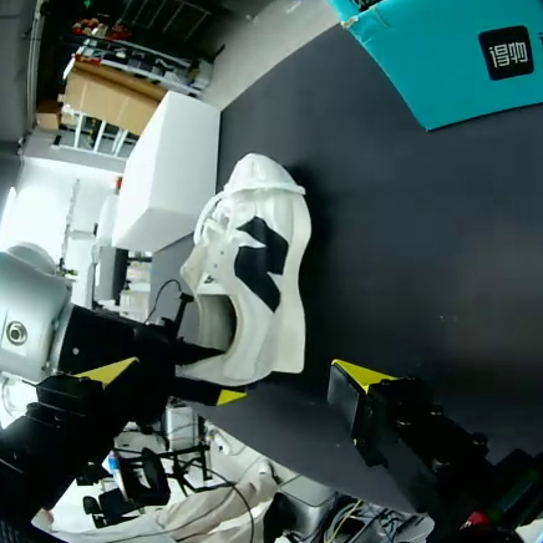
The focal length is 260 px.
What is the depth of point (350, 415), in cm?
8.2
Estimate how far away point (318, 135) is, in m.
0.321
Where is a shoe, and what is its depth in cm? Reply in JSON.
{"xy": [242, 264], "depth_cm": 25.9}
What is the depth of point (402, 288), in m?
0.218
